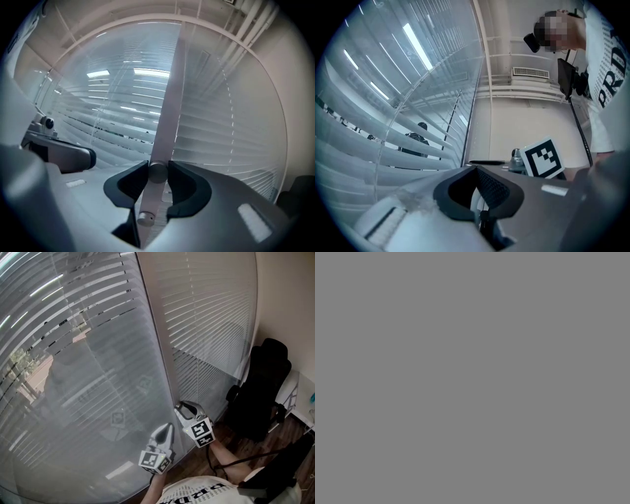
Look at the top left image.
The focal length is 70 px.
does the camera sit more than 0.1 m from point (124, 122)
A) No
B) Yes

B)

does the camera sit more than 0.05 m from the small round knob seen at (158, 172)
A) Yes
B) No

A)

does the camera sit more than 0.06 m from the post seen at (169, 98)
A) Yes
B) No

A)

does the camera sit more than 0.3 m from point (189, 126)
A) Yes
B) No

B)

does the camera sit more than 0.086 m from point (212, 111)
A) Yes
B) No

A)

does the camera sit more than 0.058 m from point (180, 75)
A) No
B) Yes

B)

